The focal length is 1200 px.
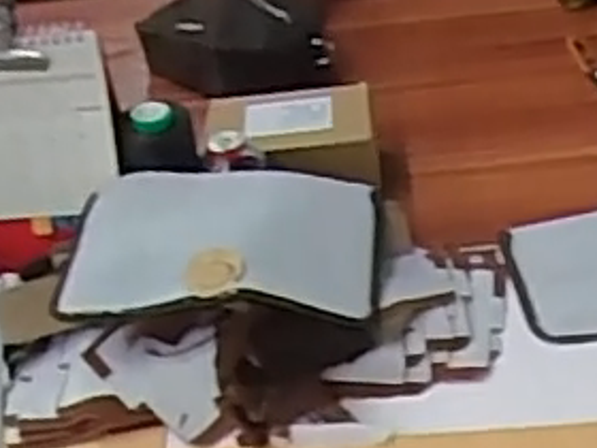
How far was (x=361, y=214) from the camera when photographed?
2.742ft

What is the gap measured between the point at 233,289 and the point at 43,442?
15.3 cm

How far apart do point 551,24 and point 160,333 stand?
561 millimetres

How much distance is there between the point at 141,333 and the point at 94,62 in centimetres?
20.0

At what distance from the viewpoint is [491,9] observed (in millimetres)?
1199

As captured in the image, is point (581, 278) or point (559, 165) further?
point (559, 165)

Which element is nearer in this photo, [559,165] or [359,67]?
[559,165]

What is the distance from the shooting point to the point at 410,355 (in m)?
0.77

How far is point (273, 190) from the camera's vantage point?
0.84 metres

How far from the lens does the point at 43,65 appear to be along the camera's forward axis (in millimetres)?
848

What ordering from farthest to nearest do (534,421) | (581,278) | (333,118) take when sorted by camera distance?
(333,118) → (581,278) → (534,421)

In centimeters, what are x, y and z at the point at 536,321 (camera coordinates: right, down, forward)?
(15.8, 6.5, 79.5)

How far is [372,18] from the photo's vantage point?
46.85 inches

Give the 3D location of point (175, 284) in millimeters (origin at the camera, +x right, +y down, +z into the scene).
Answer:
(-77, 38, 763)

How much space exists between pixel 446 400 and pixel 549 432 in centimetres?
7.0

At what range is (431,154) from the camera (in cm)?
97.8

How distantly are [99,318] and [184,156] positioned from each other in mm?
157

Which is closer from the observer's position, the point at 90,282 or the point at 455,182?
the point at 90,282

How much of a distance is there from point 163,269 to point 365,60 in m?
0.43

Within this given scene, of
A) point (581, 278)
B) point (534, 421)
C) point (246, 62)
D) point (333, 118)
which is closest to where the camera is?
point (534, 421)

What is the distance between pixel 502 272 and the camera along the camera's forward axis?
2.756ft

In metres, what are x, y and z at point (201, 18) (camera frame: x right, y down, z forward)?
(-0.091, -0.193, 1.140)

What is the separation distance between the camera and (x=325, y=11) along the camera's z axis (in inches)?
47.05
